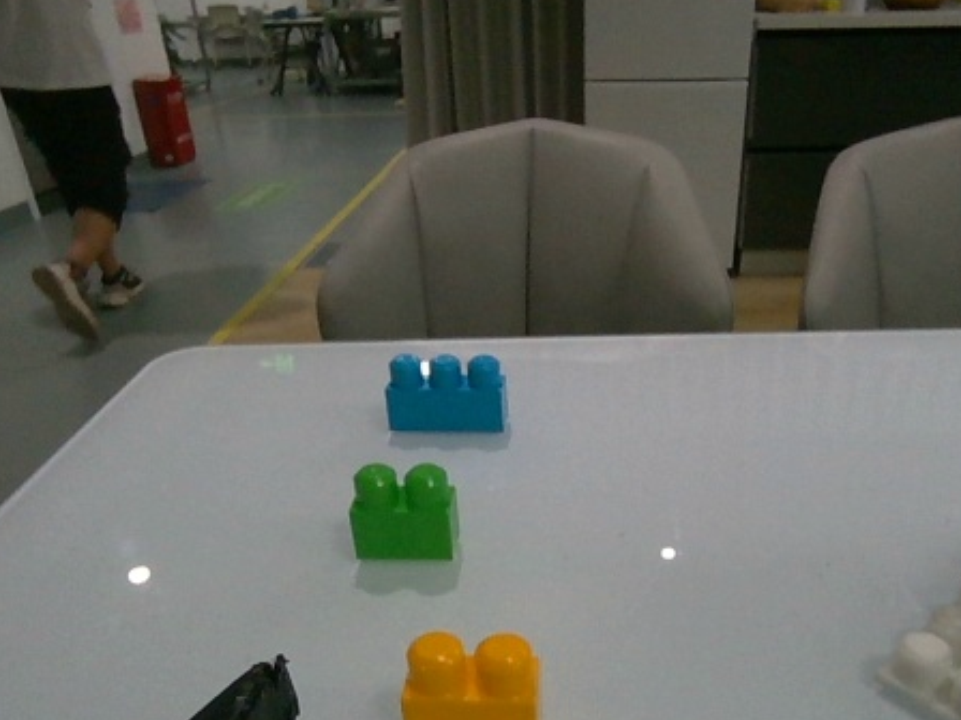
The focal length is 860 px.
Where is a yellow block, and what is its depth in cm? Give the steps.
Location: (470, 697)
Edges: (404, 695), (539, 695)
Apparent span = 539 - 404 = 135 px
Real span ≈ 6.3 cm
Depth = focal length * real span / apparent span = 860 * 6.3 / 135 = 40.1 cm
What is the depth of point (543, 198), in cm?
102.2
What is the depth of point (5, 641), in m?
0.506
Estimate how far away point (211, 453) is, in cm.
70.2
